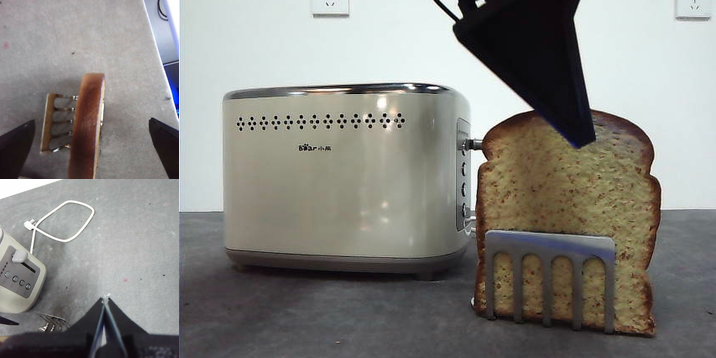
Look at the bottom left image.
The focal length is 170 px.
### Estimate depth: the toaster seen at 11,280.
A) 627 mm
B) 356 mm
B

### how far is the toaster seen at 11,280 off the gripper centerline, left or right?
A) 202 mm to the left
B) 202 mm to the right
A

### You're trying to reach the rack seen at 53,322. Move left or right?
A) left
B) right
A

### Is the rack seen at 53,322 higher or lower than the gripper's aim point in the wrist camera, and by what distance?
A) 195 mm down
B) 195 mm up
A

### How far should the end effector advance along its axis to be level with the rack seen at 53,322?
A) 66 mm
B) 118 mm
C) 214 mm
C

